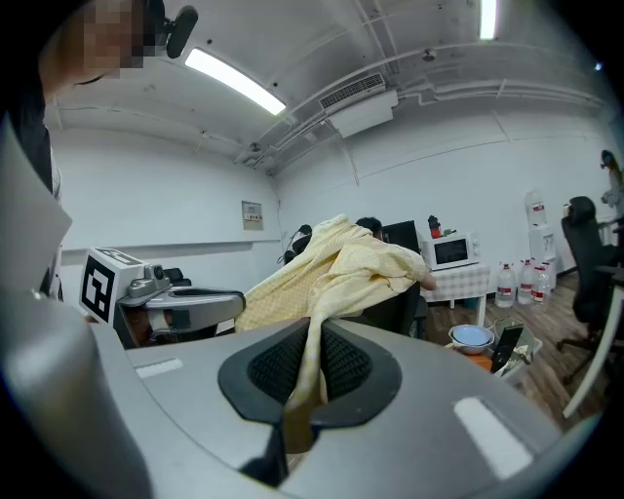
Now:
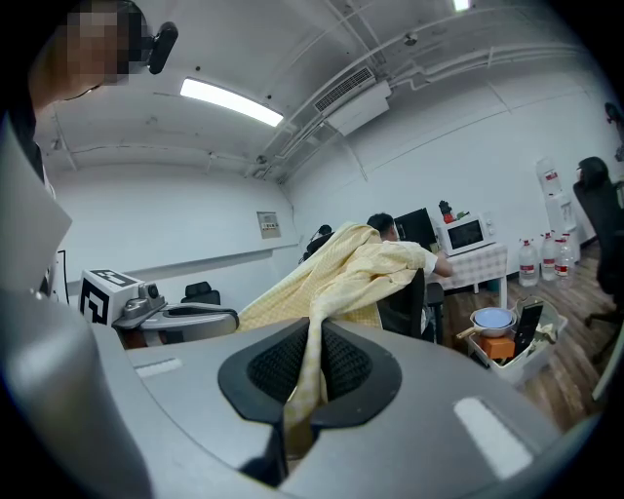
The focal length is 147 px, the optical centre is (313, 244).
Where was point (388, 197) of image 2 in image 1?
[377, 204]
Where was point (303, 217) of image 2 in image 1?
[288, 213]
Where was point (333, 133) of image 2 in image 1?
[333, 133]
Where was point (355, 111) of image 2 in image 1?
[359, 115]
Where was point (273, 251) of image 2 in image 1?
[253, 245]
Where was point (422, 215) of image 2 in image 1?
[409, 227]
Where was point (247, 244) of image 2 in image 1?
[227, 233]
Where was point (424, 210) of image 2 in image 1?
[412, 222]
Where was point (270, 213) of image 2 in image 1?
[255, 205]
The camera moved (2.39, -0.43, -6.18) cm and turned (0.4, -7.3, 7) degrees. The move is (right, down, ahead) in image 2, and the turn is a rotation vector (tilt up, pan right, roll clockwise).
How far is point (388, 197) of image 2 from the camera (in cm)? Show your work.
Same point in image 1: (377, 204)
Lens distortion: too large to triangulate
Estimated depth ≈ 203.2 cm
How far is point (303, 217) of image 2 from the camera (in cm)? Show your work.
Same point in image 1: (288, 213)
Lens distortion: small
Corrected for the turn = (288, 213) rotated by (-0.4, 7.3, -7) degrees = (303, 217)
Shift in x = 303 - 303 = 0 px, too small to triangulate
Estimated depth ≈ 315.6 cm
